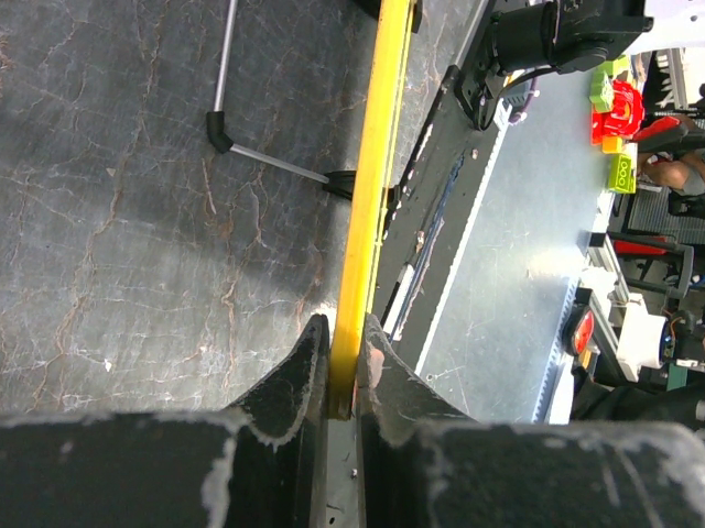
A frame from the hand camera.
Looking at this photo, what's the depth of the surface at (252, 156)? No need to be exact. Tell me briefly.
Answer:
32 centimetres from the camera.
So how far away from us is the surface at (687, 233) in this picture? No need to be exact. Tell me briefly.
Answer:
Looks like 262 centimetres.
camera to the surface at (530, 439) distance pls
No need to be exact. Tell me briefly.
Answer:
Close to 3 centimetres.
